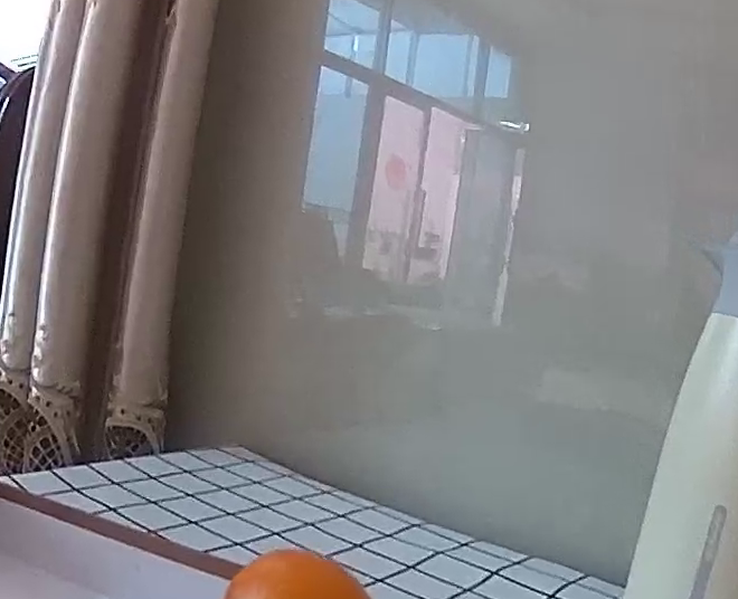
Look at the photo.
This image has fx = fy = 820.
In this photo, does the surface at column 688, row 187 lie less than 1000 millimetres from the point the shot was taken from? yep
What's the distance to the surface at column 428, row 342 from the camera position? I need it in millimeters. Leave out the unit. 718
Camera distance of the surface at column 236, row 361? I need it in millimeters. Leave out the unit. 843
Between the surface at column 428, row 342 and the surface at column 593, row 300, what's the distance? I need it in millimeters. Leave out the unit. 153
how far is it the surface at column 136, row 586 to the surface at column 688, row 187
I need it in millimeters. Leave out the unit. 477
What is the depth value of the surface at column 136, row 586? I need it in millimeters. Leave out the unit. 417
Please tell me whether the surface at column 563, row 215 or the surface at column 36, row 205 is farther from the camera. surface at column 36, row 205
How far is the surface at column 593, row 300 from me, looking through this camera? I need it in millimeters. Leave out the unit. 637
